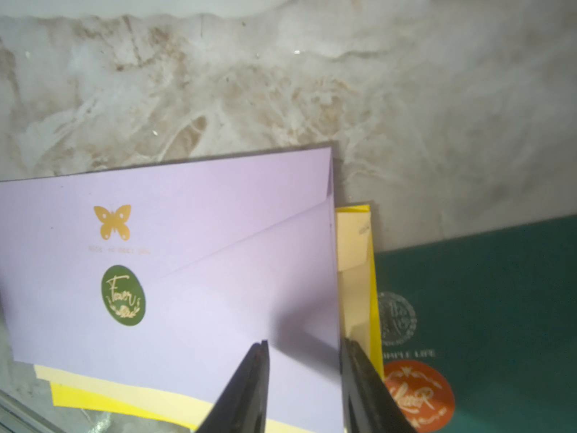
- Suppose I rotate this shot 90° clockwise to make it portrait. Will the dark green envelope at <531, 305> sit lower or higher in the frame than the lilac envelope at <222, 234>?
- Lower
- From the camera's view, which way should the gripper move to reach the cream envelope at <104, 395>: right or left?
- Left
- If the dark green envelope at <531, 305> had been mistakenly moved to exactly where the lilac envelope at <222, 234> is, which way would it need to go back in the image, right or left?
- Right
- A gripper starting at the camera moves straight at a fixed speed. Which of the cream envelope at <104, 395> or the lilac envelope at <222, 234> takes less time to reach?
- The lilac envelope
